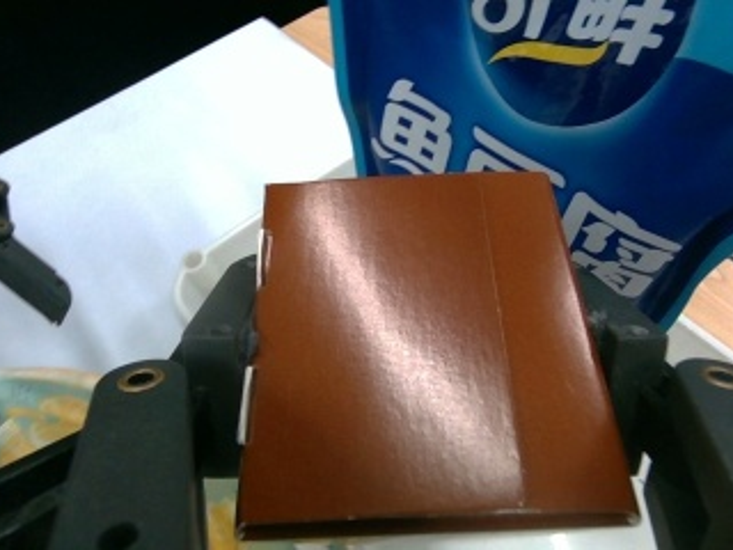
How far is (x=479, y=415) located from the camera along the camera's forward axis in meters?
0.07

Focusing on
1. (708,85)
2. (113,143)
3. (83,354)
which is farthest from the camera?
(113,143)

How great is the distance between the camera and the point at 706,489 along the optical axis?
5.6cm

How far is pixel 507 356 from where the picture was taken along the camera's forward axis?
77 millimetres

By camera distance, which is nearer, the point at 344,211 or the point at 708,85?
the point at 344,211

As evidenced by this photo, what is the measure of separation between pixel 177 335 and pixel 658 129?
11.52 inches

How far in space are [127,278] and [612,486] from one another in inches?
13.94

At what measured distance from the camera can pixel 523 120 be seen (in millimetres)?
159

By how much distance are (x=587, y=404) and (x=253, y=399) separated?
0.05 meters

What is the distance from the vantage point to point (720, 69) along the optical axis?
115 millimetres

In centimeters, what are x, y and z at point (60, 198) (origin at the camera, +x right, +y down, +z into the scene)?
(-24.6, -6.2, 40.2)

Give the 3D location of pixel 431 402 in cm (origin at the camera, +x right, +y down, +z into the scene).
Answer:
(1.0, 1.9, 7.4)

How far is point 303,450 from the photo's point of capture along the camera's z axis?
0.07 metres

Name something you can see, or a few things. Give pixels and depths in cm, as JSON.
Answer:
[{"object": "brown box", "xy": [422, 356], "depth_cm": 7.8}]

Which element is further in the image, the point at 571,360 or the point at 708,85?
the point at 708,85

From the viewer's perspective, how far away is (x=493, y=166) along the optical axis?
0.17 meters

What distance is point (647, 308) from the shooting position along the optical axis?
0.562 feet
